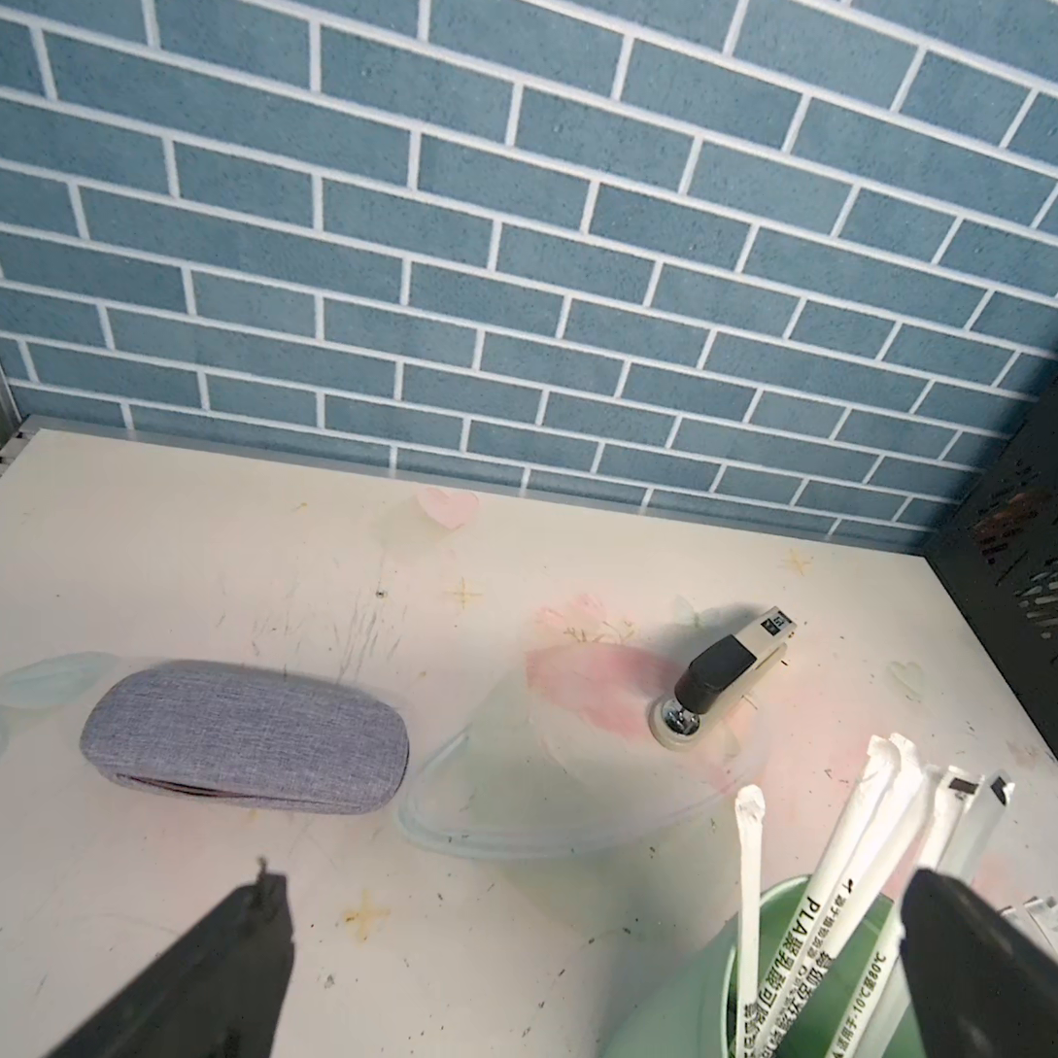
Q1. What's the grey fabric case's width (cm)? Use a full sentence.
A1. Side to side, the width of the grey fabric case is about 7.1 cm.

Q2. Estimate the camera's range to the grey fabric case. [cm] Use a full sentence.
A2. The distance from the camera to the grey fabric case comes out to 34.2 cm.

